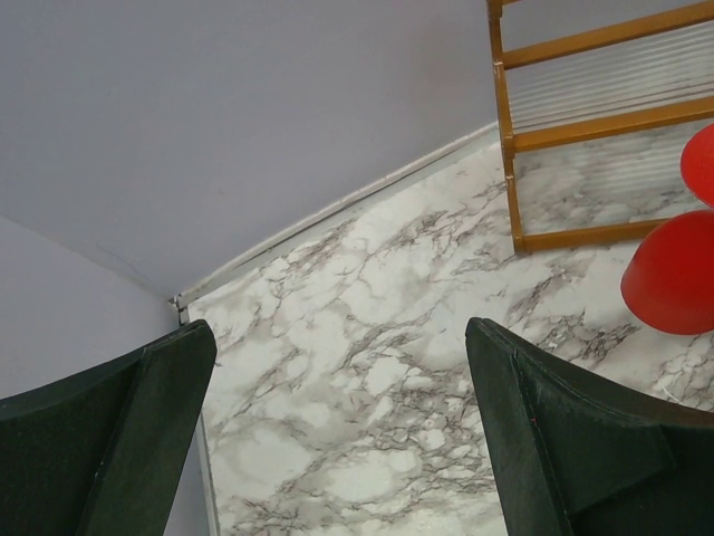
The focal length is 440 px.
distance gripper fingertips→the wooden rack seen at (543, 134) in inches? 15.1
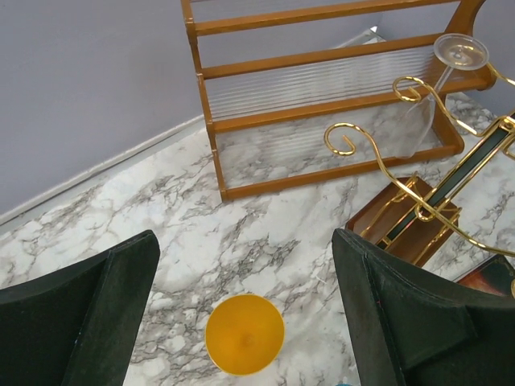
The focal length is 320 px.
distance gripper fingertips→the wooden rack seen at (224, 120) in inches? 14.4
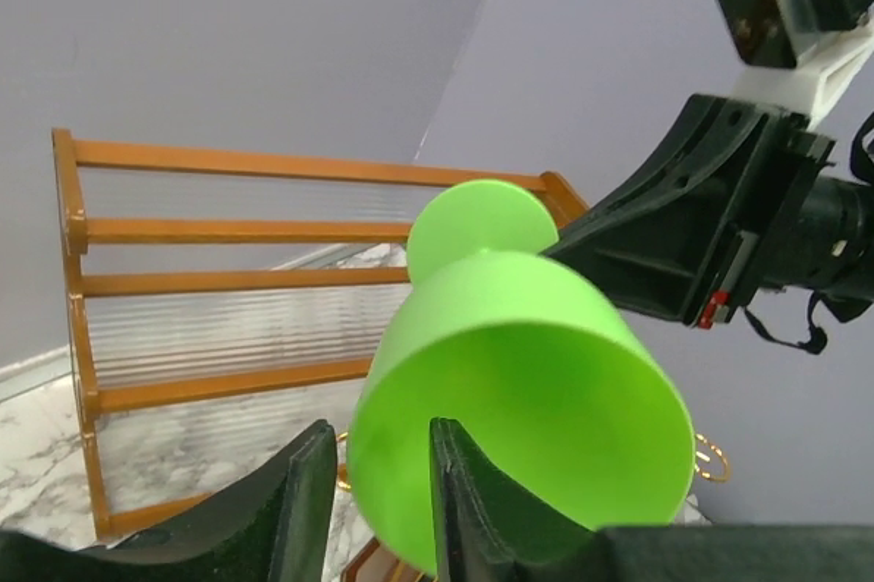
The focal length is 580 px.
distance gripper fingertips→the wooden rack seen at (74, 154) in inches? 14.0
